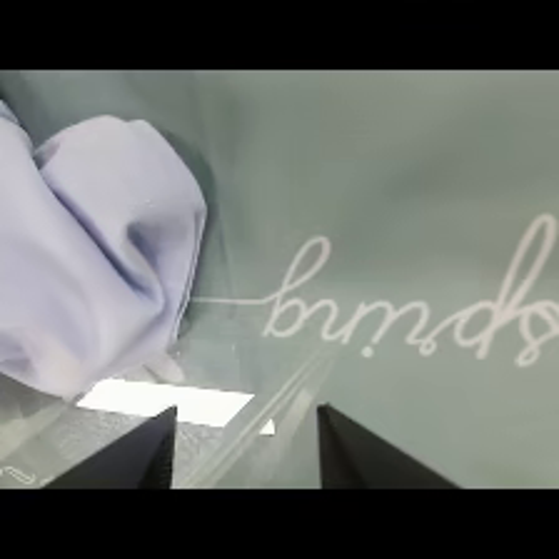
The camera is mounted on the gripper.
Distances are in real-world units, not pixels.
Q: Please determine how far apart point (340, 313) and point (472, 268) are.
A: 48mm
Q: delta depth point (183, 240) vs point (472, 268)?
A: 35mm
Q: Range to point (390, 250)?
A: 184mm
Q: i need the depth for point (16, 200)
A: 199mm
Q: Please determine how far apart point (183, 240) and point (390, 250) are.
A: 74mm
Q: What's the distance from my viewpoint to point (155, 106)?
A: 204mm
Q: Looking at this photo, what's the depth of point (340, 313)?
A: 203mm
